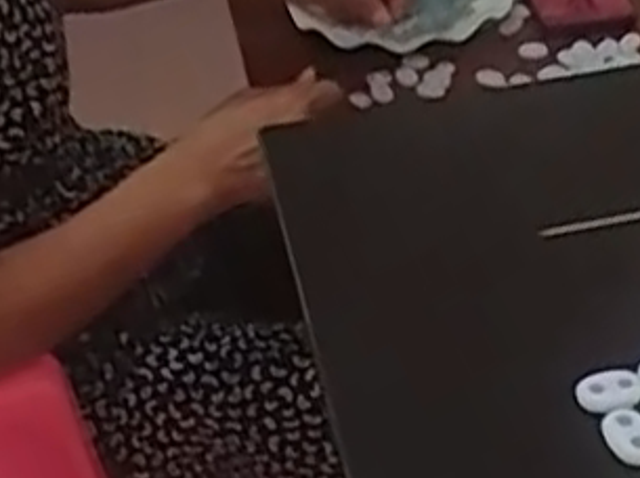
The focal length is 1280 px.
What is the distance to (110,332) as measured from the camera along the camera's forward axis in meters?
0.969

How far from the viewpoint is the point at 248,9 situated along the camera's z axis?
1.127 meters

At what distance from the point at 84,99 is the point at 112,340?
0.314m

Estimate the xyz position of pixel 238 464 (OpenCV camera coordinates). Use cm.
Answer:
(-6.3, 17.2, 97.0)

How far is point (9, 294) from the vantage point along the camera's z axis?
2.632ft

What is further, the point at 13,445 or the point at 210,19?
the point at 210,19

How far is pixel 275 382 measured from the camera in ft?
3.126

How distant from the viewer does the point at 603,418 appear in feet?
1.404

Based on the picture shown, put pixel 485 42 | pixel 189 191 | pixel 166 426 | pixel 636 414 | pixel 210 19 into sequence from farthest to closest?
pixel 210 19 → pixel 485 42 → pixel 166 426 → pixel 189 191 → pixel 636 414

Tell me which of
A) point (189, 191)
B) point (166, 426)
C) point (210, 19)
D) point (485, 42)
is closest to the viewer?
point (189, 191)

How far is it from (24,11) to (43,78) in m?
0.048

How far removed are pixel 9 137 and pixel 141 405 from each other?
22.0 cm

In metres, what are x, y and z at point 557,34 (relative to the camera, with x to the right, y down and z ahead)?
(0.194, -0.168, 1.057)

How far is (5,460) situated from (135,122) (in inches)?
16.10

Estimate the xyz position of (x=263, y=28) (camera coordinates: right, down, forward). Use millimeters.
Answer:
(-49, -183, 1115)

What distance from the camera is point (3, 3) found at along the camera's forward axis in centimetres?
85.4

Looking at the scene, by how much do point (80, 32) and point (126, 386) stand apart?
1.171 ft

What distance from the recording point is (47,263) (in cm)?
81.1

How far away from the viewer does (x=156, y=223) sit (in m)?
0.843

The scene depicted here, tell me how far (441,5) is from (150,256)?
382 millimetres

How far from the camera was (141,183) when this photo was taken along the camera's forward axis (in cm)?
83.7

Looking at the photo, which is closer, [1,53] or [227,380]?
[1,53]

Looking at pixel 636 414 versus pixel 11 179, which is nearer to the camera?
pixel 636 414
